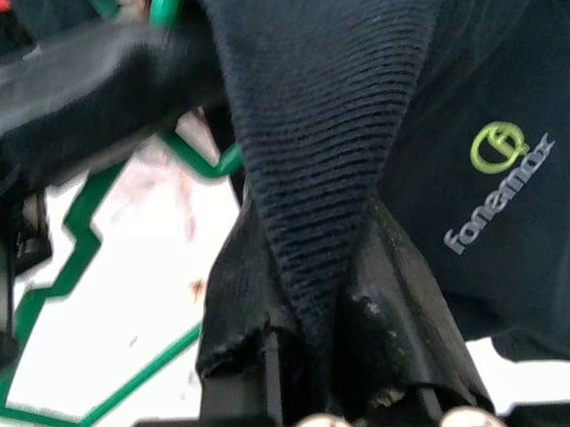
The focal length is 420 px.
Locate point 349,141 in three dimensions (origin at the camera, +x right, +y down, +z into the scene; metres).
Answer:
(0.010, -0.011, 0.062)

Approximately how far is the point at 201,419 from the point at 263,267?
0.087ft

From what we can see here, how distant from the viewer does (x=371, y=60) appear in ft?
0.219

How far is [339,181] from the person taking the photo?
6.1 cm

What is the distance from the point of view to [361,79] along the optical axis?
0.215 ft

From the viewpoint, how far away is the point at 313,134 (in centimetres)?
6.3

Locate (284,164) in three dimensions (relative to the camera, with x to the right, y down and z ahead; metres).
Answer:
(0.000, -0.007, 0.062)

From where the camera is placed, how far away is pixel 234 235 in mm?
68

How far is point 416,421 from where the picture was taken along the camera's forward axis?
66 millimetres

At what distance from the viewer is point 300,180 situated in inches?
2.42

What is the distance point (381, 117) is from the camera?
64 millimetres

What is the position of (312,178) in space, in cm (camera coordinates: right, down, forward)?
(0.4, -0.5, 6.1)

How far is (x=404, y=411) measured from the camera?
6.9cm
